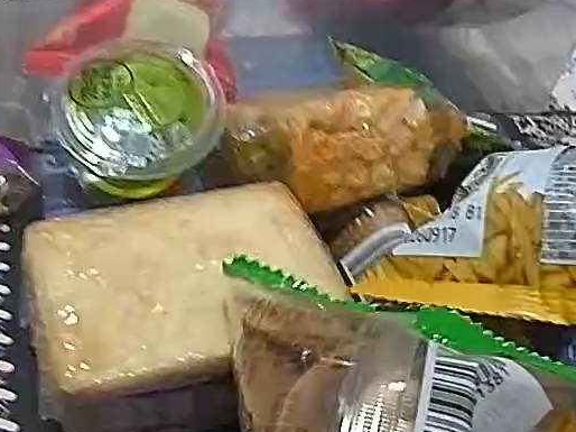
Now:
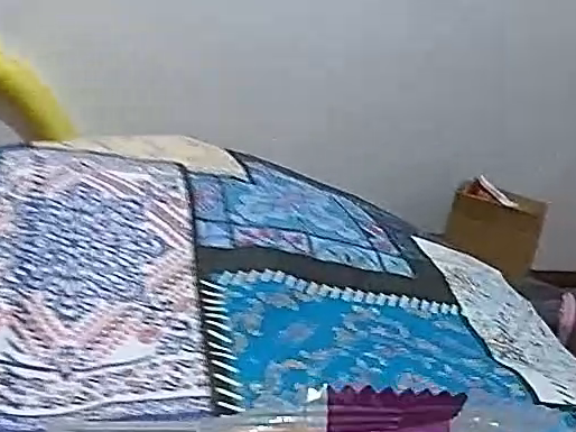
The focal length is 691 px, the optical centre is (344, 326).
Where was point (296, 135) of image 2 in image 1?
out of view
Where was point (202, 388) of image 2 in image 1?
out of view
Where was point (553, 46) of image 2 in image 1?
out of view
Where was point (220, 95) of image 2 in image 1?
out of view
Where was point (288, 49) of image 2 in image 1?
out of view
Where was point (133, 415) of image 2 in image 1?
out of view
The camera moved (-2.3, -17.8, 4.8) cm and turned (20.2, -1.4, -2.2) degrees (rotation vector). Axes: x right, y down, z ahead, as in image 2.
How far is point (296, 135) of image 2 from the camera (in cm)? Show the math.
In image 1: out of view, so can't triangulate
Estimated depth ≈ 143.1 cm
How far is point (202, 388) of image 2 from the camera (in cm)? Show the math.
In image 1: out of view, so can't triangulate
Estimated depth ≈ 40.6 cm
